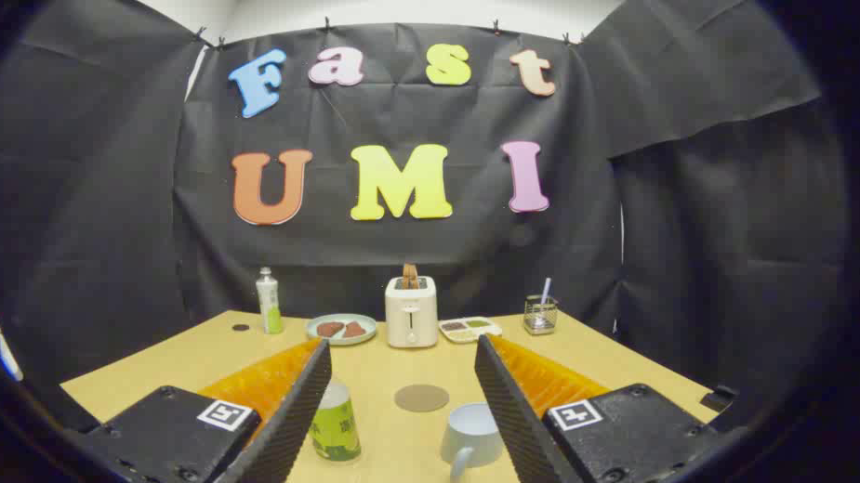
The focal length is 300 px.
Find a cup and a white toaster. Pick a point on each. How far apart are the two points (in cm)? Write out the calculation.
Cup: at (335, 425), depth ≈ 23.8 cm
White toaster: at (413, 325), depth ≈ 65.1 cm
Offset in the image plane ≈ 10.3 cm
Depth offset = 65.1 − 23.8 = 41.3 cm
Total distance = √(offset in the image plane² + depth offset²) = √(10.3² + 41.3²) = 42.6 cm
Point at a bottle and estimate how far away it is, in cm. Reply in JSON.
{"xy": [268, 286], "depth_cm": 72.4}
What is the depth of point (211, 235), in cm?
92.6
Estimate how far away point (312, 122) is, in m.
1.035
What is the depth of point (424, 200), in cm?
100.3
